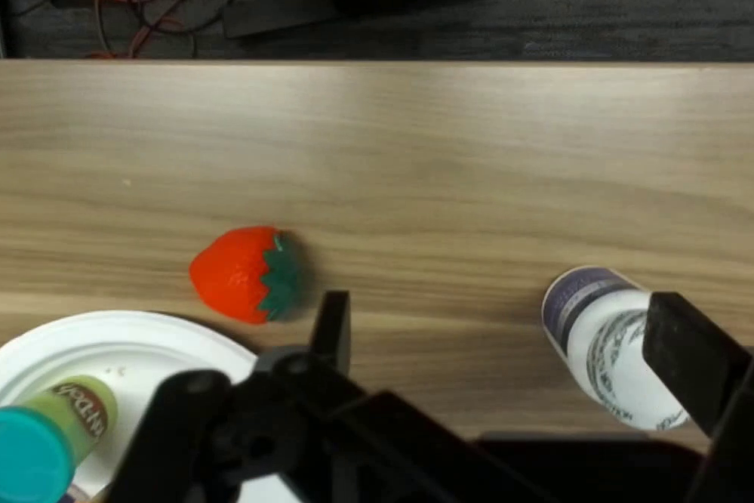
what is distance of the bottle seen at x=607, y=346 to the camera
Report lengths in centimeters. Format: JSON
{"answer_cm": 19.1}
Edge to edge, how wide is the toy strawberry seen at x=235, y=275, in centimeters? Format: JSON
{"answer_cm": 4.9}
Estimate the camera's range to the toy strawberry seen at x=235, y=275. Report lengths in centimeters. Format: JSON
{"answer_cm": 24.0}
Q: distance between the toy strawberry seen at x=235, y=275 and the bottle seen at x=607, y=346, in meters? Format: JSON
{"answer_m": 0.152}
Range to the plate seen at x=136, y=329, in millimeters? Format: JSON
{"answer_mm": 270}
